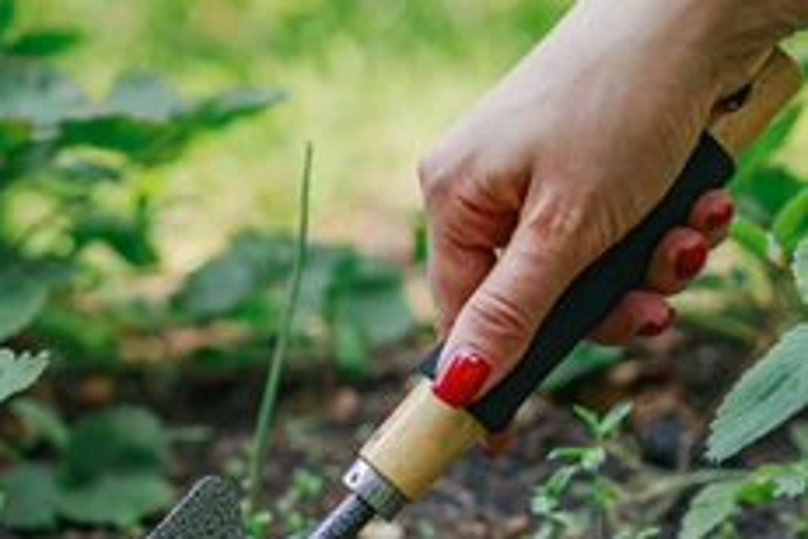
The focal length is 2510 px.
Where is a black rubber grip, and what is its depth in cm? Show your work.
Position in the image: (599, 288)
Edge pixels: (477, 418), (725, 152)
Size in the image = √((725 - 477)² + (418 - 152)²) = 364 px
Actual size ≈ 9.2 cm
Distance from the camera = focal length × actual size / size in the image = 2510 × 9.2 / 364 = 63.4 cm
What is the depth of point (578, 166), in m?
0.610
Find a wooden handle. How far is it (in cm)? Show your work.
Position in the image: (575, 306)
Edge pixels: (376, 502), (799, 68)
Size in the image = √((799 - 376)² + (502 - 68)²) = 606 px
Actual size ≈ 15.5 cm
Distance from the camera = focal length × actual size / size in the image = 2510 × 15.5 / 606 = 64.2 cm
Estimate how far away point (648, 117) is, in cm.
60.8
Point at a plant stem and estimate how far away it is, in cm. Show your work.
Position in the image: (278, 348)
Edge pixels: (246, 526), (309, 145)
Size in the image = √((309 - 246)² + (526 - 145)²) = 386 px
Actual size ≈ 10.6 cm
Distance from the camera = focal length × actual size / size in the image = 2510 × 10.6 / 386 = 68.9 cm
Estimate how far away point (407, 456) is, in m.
0.647
